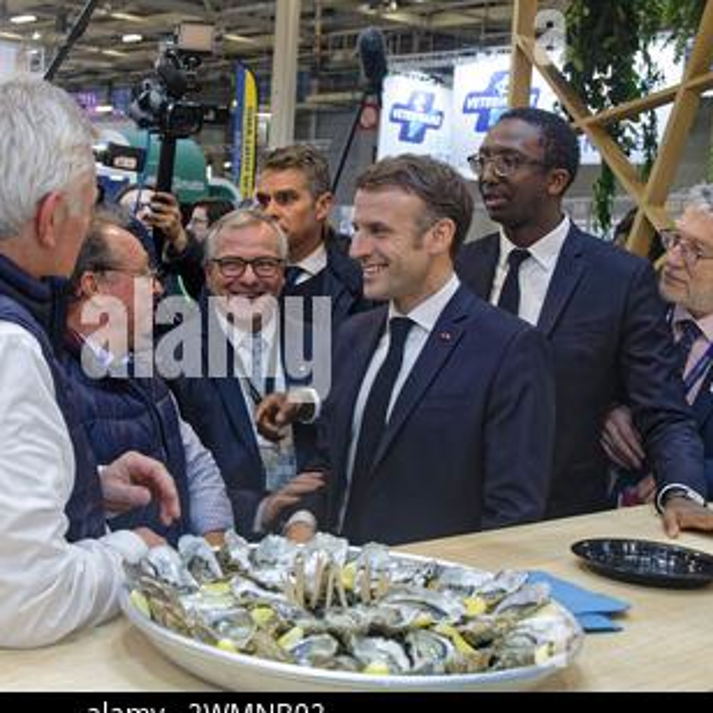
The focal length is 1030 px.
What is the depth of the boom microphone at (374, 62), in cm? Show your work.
Opposite edges: (373, 27), (372, 95)
True size across the line of sight: about 28.1 cm
Apparent size = sqrt((373 - 372)^2 + (95 - 27)^2) = 68 px
Depth = focal length * true size / apparent size = 1030 * 28.1 / 68 = 425.6 cm
